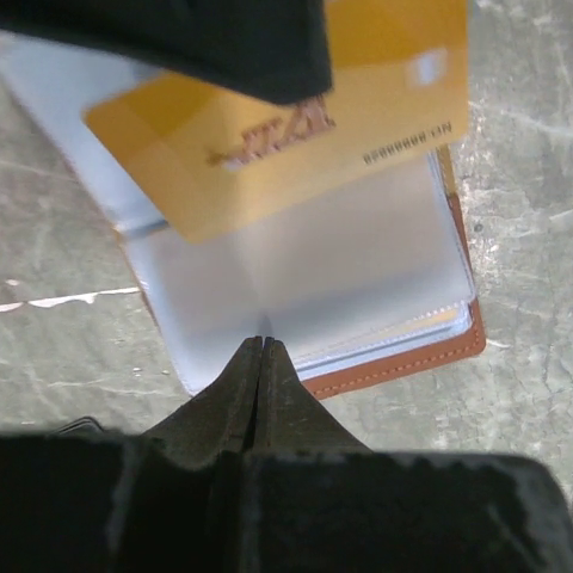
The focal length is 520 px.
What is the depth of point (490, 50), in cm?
14.1
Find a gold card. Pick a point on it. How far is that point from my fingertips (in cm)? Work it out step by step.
Where the fingertips would meet: at (266, 350), depth ≈ 14.9 cm
Gold card: at (227, 155), depth ≈ 12.7 cm
Ahead = object depth − fingertip depth = 12.7 − 14.9 = -2.2 cm
Right of the fingertips ≈ -0.9 cm
Down from the fingertips ≈ -5.0 cm
Total distance = √(ahead² + right² + down²) = √((-2.2)² + (-0.9)² + (-5.0)²) = 5.5 cm
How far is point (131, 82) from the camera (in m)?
0.108
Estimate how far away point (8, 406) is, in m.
0.193
